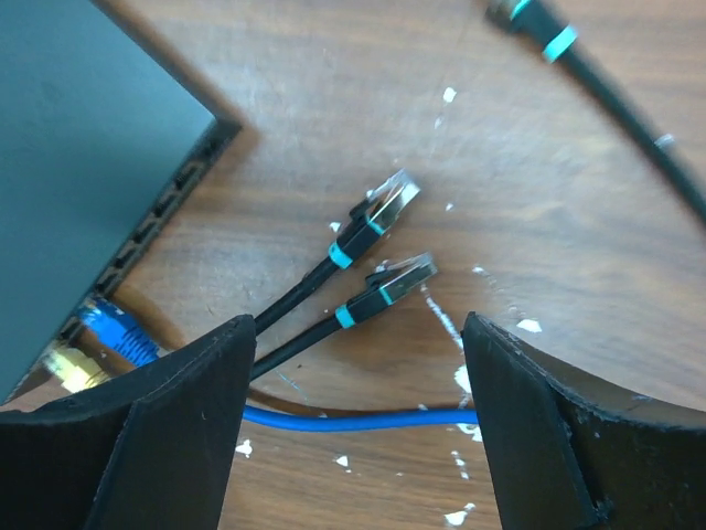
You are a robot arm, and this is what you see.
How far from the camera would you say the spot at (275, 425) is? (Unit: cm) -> roughly 19.0 centimeters
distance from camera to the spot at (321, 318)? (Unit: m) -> roughly 0.188 meters
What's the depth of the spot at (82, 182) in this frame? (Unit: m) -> roughly 0.161 meters
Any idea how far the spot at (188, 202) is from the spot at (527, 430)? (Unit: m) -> roughly 0.156 meters
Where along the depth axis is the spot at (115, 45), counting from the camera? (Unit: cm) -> roughly 15.0 centimeters
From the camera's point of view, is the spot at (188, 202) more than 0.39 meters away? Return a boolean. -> false
